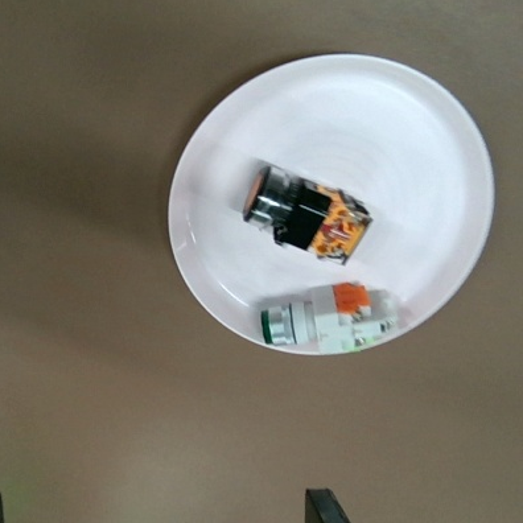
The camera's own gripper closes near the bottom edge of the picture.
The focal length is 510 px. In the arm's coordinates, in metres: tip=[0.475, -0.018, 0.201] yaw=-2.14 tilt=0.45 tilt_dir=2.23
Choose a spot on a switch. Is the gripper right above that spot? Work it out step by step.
Switch: at (308, 214)
Going straight down, the gripper lands at: (215, 251)
Offset right in the image: about 0.055 m
Offset up in the image: about 0.037 m
Image right, in the arm's axes = (cos(yaw), sin(yaw)) = (cos(-2.14), sin(-2.14)) = (-0.539, -0.842)
Image up, in the arm's axes = (-sin(yaw), cos(yaw)) = (0.842, -0.539)
Move = offset right * image right + offset up * image up = 0.055 * (-0.539, -0.842) + 0.037 * (0.842, -0.539) = (0.002, -0.066) m
Target = tip + move = (0.475, -0.018) + (0.002, -0.066) = (0.477, -0.084) m
Distance to move = sqrt(0.002^2 + (-0.066)^2) = 0.066 m
Lined up (within 0.02 m)? 0.066 >= 0.02, so no
